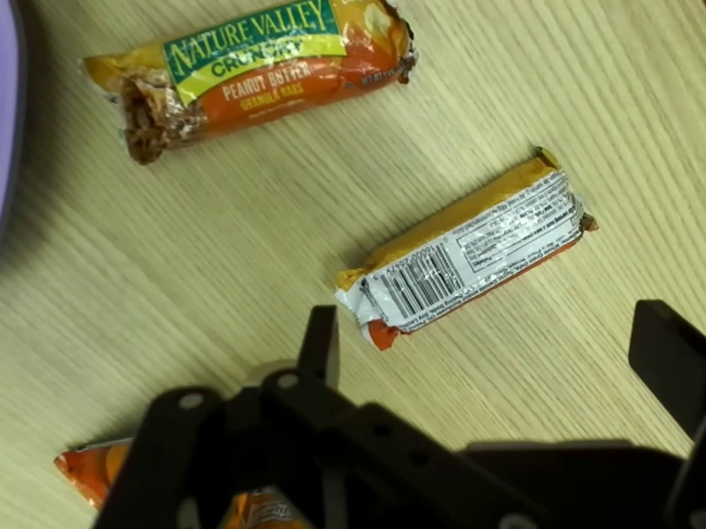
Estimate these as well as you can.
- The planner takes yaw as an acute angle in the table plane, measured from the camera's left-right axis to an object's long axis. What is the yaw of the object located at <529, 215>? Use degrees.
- Approximately 31 degrees.
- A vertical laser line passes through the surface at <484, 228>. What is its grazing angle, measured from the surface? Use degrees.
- Approximately 74 degrees.
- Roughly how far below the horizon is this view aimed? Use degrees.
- Approximately 72 degrees.
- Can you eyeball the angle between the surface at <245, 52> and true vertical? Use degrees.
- Approximately 81 degrees.
